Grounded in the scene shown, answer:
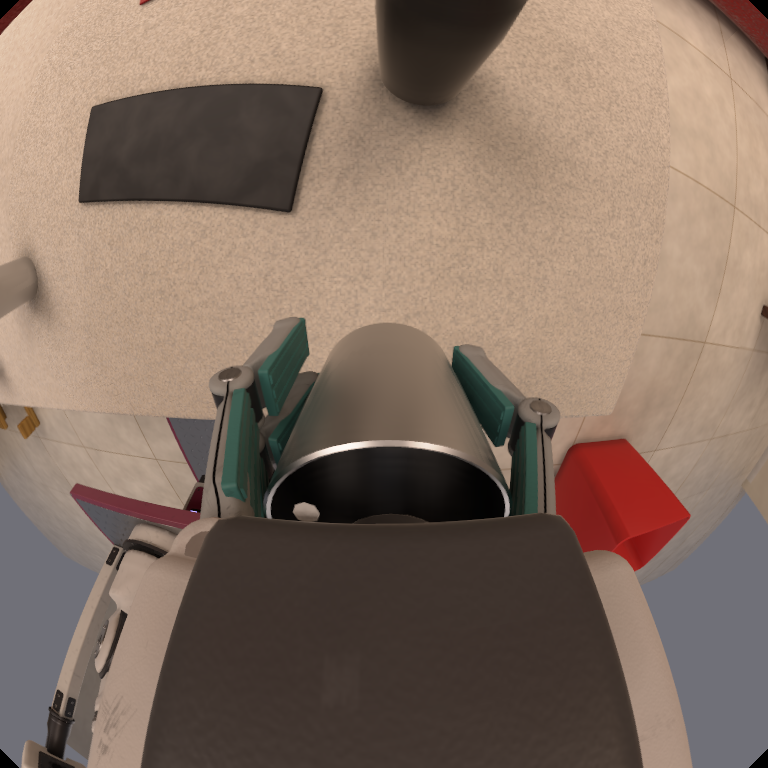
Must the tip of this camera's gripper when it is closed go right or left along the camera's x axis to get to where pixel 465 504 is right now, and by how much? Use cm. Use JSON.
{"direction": "right", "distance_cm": 2.8}

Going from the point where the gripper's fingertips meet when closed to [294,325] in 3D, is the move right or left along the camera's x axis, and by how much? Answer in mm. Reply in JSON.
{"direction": "left", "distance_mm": 38}

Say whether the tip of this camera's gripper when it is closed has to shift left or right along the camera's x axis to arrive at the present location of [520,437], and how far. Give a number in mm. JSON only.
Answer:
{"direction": "right", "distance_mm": 41}

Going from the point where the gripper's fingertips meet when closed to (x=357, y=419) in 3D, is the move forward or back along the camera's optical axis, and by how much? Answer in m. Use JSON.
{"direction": "back", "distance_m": 0.061}

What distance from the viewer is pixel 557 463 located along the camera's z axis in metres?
1.166

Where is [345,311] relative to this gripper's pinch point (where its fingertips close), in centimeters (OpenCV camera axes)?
(-4.4, -7.8, 21.3)

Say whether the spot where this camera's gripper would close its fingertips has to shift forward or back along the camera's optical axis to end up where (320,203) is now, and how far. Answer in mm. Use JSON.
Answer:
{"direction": "forward", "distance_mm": 150}

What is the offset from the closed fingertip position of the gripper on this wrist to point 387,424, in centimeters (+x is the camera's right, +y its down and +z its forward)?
(0.0, 1.2, -6.4)

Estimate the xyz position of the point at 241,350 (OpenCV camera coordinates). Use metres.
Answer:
(-0.178, -0.042, 0.370)

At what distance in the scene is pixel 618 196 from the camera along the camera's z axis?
0.259 metres

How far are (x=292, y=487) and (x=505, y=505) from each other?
0.067 m

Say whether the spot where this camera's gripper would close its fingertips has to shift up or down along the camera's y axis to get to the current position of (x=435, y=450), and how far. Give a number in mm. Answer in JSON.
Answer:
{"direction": "down", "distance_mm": 17}

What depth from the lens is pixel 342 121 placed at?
23.6cm

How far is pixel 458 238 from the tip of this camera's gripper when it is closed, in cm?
23.8

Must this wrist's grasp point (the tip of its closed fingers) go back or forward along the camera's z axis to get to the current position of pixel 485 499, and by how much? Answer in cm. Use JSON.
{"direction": "back", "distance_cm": 3.7}

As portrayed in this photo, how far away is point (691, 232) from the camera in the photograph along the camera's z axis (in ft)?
2.093

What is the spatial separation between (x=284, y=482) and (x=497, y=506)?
6.5 centimetres

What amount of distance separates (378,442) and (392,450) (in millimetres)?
89

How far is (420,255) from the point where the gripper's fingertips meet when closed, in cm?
22.6

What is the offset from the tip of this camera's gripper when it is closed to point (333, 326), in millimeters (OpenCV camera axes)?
(-59, -63, 223)
